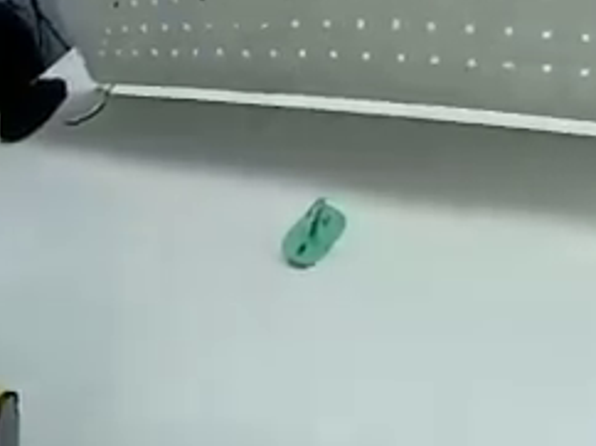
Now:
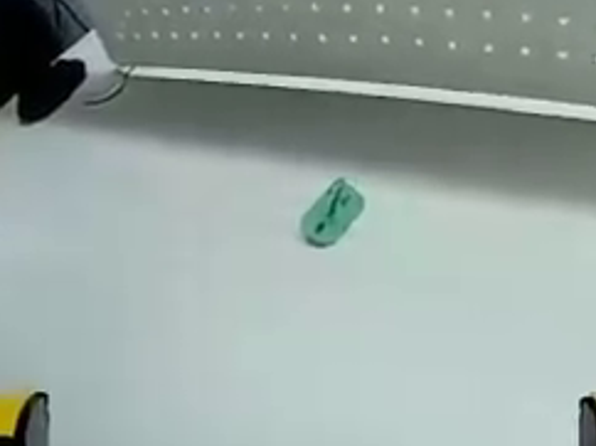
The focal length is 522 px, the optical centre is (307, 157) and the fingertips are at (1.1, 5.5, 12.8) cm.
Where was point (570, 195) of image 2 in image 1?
[557, 211]
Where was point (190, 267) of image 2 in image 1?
[172, 287]
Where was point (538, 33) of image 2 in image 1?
[521, 46]
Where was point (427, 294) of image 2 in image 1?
[412, 314]
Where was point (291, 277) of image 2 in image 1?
[274, 295]
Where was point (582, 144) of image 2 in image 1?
[570, 157]
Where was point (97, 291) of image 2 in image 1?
[79, 309]
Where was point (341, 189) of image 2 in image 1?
[322, 210]
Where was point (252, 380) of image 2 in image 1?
[235, 401]
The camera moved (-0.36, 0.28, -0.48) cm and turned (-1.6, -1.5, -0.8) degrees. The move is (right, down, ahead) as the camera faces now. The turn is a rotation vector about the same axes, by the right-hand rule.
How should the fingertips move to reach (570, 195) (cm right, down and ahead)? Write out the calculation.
In image 1: (557, 211)
Lens distortion: too large to triangulate
Depth ≈ 28.9 cm
Right of the camera ≈ 16.0 cm
Down from the camera ≈ 2.3 cm
Offset = (right, down, depth) - fingertips = (16.0, 2.3, 28.9) - (1.1, 5.5, 12.8) = (14.9, -3.2, 16.1) cm
If I closed now, would that point be between the fingertips? no
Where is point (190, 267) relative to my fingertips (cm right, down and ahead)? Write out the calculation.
In image 1: (172, 287)
Lens distortion: small
Without the rotation = (172, 287) rotated by (1.6, 1.5, 0.8) degrees = (186, 269)
Parallax in x = 186 - 190 = -4 px, too small to triangulate
Depth ≈ 31.5 cm
Right of the camera ≈ -7.3 cm
Down from the camera ≈ 6.8 cm
Offset = (right, down, depth) - fingertips = (-7.3, 6.8, 31.5) - (1.1, 5.5, 12.8) = (-8.4, 1.3, 18.7) cm
If I closed now, would that point be between the fingertips? no
